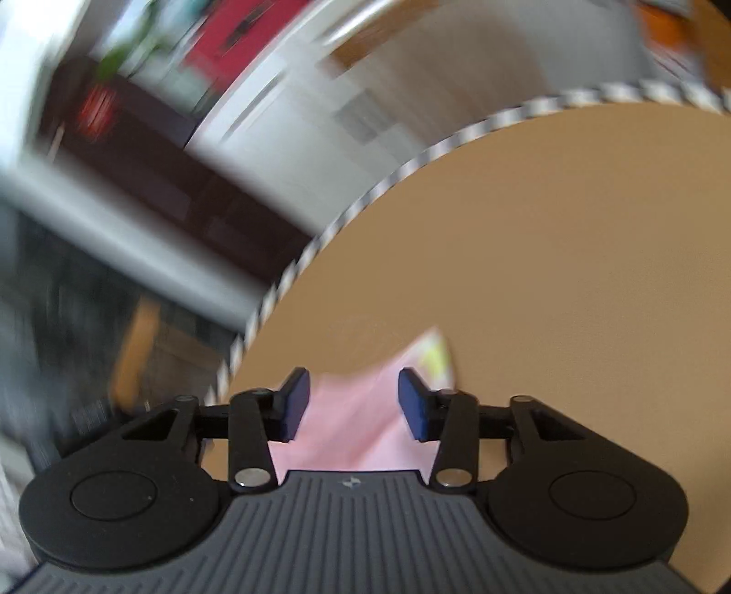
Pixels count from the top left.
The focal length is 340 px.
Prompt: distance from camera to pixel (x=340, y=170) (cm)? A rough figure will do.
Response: Estimated at 100 cm.

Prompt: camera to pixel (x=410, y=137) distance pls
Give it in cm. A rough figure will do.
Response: Looks like 90 cm.

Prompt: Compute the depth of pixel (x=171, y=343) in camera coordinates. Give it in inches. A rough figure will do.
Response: I'd estimate 68 in.

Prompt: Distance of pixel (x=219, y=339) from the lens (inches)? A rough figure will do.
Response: Its depth is about 81 in.

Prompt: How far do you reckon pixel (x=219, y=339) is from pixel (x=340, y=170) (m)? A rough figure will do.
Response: Looks like 1.49 m.

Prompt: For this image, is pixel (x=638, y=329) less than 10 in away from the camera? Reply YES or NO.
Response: YES

